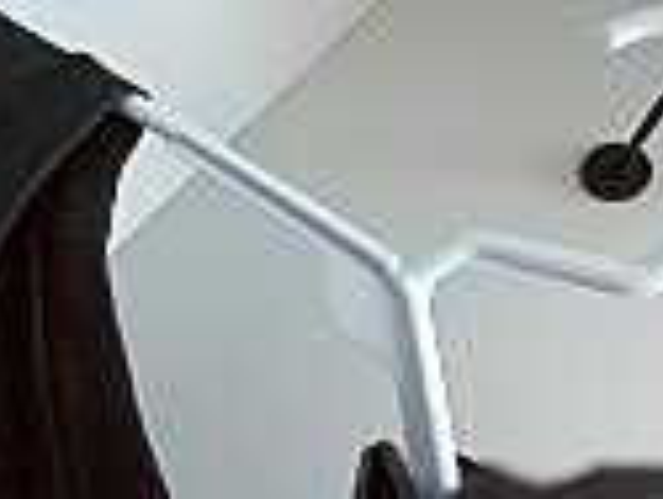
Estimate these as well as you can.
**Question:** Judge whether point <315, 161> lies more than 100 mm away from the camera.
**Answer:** yes

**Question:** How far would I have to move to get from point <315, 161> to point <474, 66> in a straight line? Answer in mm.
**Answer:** 134 mm

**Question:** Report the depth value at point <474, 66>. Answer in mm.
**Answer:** 349 mm

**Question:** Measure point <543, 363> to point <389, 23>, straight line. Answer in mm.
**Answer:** 273 mm

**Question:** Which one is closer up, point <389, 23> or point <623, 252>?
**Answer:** point <623, 252>

